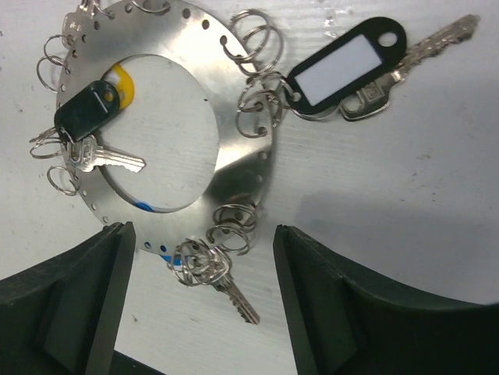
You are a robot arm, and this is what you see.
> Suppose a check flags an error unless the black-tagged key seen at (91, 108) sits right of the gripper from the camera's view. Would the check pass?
No.
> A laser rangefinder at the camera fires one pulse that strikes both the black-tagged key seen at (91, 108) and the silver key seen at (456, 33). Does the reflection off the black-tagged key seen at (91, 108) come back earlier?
No.
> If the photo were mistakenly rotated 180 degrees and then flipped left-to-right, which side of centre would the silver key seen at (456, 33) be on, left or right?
Right.
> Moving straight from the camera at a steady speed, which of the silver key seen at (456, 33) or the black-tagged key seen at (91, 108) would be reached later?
The black-tagged key.
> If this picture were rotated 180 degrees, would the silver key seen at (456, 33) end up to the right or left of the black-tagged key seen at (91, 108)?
Left.
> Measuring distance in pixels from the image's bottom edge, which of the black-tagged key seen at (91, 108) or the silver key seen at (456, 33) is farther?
The silver key.
